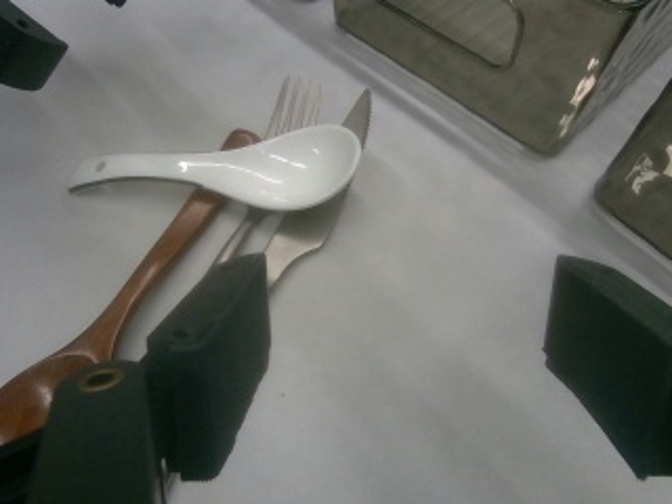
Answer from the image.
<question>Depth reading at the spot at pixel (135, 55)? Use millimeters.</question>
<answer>About 261mm.</answer>
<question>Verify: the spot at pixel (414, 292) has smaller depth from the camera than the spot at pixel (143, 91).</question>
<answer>yes</answer>
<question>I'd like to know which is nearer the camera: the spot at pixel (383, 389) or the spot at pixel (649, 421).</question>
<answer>The spot at pixel (649, 421) is in front.</answer>
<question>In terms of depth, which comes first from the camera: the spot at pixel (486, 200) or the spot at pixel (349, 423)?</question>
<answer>The spot at pixel (349, 423) is nearer.</answer>
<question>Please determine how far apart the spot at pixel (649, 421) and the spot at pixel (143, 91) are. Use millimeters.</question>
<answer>Roughly 258mm in a straight line.</answer>
